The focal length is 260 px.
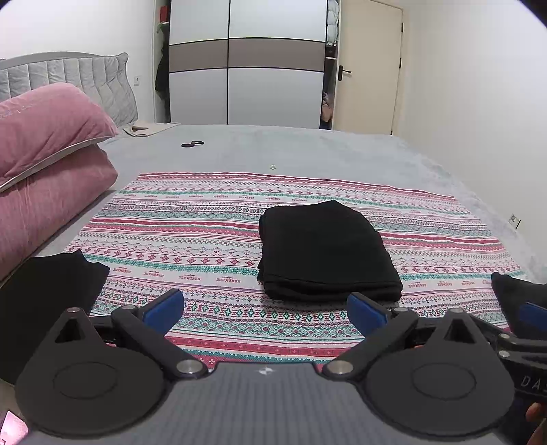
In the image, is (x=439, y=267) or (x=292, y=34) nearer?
(x=439, y=267)

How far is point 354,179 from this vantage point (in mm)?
761

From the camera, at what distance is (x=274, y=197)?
640 mm

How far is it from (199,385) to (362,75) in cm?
274.9

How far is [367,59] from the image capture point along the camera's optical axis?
1.98 metres

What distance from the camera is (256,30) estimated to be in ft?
5.34

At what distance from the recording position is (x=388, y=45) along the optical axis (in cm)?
185.5

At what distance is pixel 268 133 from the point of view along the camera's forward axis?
1279 millimetres

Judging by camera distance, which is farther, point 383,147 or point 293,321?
point 383,147

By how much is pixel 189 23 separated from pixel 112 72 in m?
0.93

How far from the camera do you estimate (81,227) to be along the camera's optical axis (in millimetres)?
508

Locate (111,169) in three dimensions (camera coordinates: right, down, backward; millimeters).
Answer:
(-464, -179, -631)

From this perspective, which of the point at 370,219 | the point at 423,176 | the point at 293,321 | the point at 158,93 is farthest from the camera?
the point at 158,93

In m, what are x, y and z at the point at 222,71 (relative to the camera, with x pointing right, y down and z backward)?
(-0.396, -1.368, -1.851)

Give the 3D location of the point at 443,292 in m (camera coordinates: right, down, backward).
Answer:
(0.307, 0.110, -0.355)

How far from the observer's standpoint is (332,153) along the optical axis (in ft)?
3.29

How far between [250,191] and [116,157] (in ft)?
2.44

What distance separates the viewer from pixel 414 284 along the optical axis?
0.38 metres

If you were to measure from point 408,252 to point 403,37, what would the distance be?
105.37 inches

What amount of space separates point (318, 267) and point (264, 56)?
2.03 m

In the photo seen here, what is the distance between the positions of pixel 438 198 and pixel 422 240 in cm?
32.3

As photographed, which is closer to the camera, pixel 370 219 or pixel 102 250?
pixel 102 250

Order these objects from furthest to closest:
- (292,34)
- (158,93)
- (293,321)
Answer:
(158,93), (292,34), (293,321)
